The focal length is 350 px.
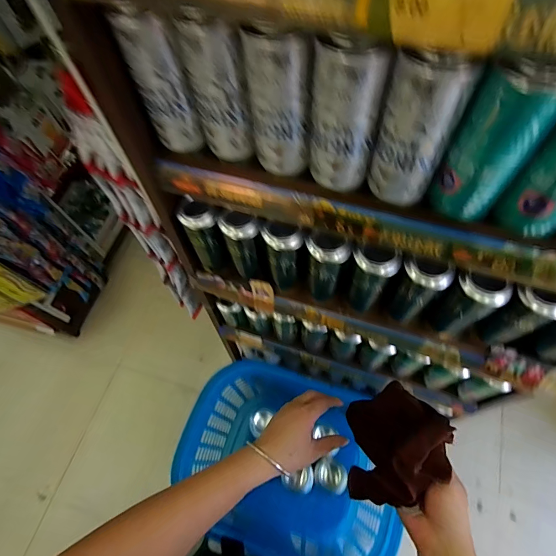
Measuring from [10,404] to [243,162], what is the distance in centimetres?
176.5

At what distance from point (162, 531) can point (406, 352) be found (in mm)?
499

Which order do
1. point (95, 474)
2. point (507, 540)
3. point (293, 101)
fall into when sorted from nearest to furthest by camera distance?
point (293, 101)
point (507, 540)
point (95, 474)

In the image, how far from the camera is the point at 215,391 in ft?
2.443

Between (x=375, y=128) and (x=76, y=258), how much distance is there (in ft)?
4.606

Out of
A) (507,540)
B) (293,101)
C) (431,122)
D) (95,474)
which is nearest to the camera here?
(431,122)

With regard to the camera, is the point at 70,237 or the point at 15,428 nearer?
the point at 70,237

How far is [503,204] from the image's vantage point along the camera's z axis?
0.351m

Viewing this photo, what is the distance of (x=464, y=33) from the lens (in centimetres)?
20.2

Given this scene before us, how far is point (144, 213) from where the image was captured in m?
0.553

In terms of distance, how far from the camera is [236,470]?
433 mm

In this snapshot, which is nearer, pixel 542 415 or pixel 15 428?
pixel 542 415

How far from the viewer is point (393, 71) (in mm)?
283

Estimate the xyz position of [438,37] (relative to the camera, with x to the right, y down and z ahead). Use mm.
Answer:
(95, -142, 208)

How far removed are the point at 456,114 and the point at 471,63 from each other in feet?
0.126

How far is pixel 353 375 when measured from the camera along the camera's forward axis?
33.65 inches

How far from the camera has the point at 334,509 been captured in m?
0.840

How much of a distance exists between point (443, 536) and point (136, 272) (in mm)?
1552

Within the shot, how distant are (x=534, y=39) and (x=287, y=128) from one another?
21.0 centimetres

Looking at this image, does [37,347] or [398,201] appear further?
[37,347]

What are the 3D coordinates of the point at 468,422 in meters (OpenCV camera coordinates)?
(0.725, 0.551, 1.342)

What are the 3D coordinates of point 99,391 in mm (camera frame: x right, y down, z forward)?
(-759, 483, 1502)

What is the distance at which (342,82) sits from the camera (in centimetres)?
29.0
